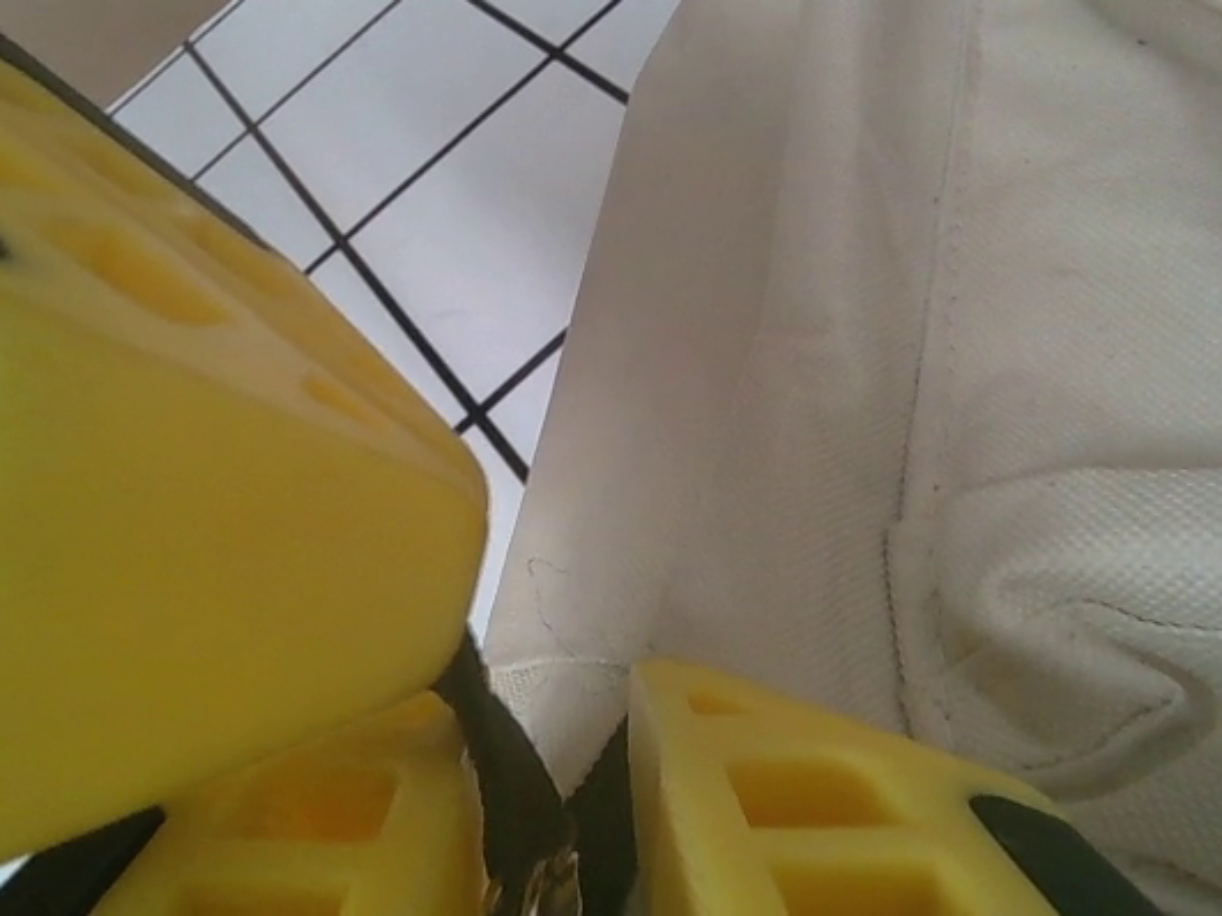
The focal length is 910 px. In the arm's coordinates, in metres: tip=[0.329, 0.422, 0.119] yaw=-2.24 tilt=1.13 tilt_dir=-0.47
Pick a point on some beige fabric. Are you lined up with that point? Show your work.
Beige fabric: at (1027, 169)
Spot straight below the gripper: (562, 708)
Gap right in the picture ≈ 0.067 m
Gap up in the picture ≈ 0.078 m
Picture right, in the arm's axes = (cos(yaw), sin(yaw)) = (cos(-2.24), sin(-2.24)) = (-0.620, -0.784)
Picture up, in the arm's axes = (-sin(yaw), cos(yaw)) = (0.784, -0.620)
Move = gap right · picture right + gap up · picture up = 0.067 · (-0.620, -0.784) + 0.078 · (0.784, -0.620) = (0.020, -0.101) m
New position = tip + move = (0.329, 0.422) + (0.020, -0.101) = (0.349, 0.321) m
Distance to move = √(0.020² + (-0.101)²) = 0.103 m
Lined up (within 0.02 m)? 0.103 ≥ 0.02, so no
